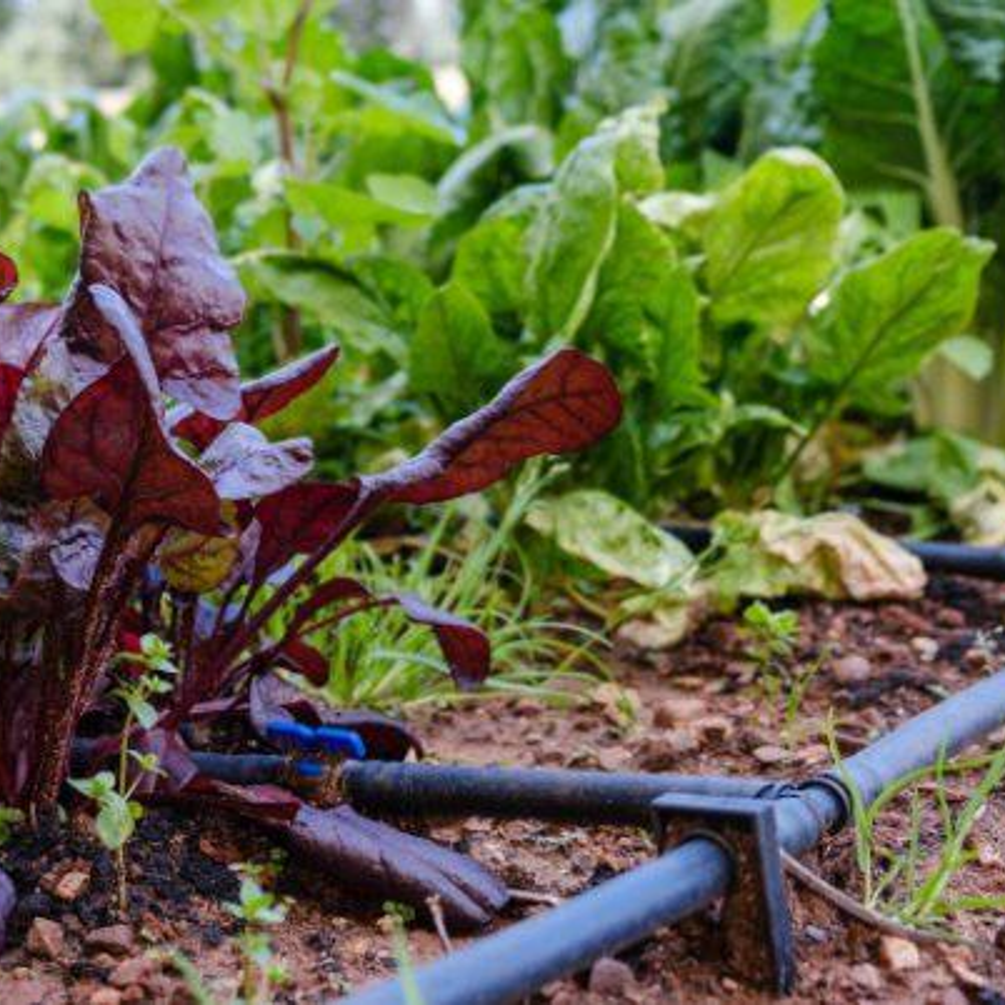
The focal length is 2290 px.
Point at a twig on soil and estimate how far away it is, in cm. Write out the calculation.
Location: (856, 906)
Edge pixels: (783, 866), (961, 941)
Size in the image = √((961 - 783)² + (941 - 866)²) = 193 px
Physical size ≈ 6.3 cm
Distance from the camera = focal length × physical size / size in the image = 2290 × 6.3 / 193 = 74.8 cm
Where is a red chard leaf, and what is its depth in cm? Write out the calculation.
Location: (168, 278)
Edge pixels: (128, 178), (228, 418)
Size in the image = √((228 - 128)² + (418 - 178)²) = 260 px
Physical size ≈ 9.0 cm
Distance from the camera = focal length × physical size / size in the image = 2290 × 9.0 / 260 = 79.3 cm
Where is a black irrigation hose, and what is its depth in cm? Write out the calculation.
Location: (498, 788)
Edge pixels: (198, 768), (778, 793)
Size in the image = √((778 - 198)² + (793 - 768)²) = 581 px
Physical size ≈ 21.2 cm
Distance from the camera = focal length × physical size / size in the image = 2290 × 21.2 / 581 = 83.6 cm
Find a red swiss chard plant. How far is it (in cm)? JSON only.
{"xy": [58, 501], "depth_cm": 77.4}
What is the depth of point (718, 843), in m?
0.730
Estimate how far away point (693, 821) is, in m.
0.736
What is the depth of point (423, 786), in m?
0.848
